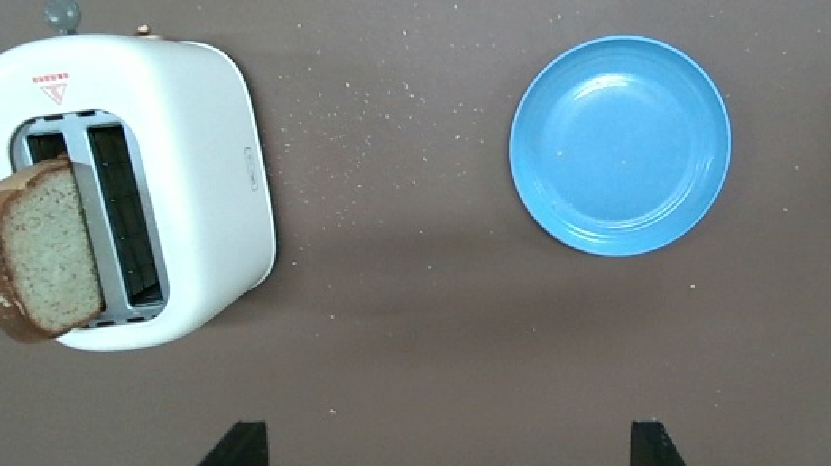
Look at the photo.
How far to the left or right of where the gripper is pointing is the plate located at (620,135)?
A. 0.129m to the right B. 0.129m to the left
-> A.
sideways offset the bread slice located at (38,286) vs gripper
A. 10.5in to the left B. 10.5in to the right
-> A.
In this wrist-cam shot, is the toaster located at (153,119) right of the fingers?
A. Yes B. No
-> B.
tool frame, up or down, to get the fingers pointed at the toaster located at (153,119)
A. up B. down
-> A.
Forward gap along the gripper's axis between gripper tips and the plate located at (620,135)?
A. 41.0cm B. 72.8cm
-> A.
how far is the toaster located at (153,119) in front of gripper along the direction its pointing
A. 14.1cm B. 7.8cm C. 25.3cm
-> C.
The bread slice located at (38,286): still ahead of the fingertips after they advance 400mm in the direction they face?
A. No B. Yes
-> A.
